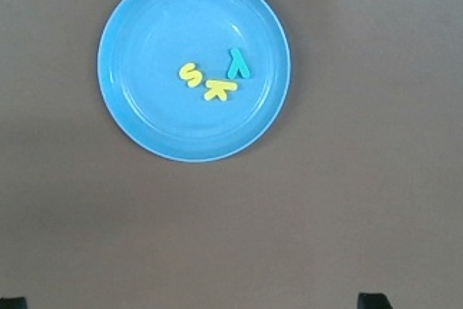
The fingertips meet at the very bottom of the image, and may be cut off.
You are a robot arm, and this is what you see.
left or right from the gripper to the blue plate @ x=187, y=16:
left
TCP vertical move in camera frame for the blue plate @ x=187, y=16:
up
the blue plate @ x=187, y=16 distance along gripper axis:
42.9 cm
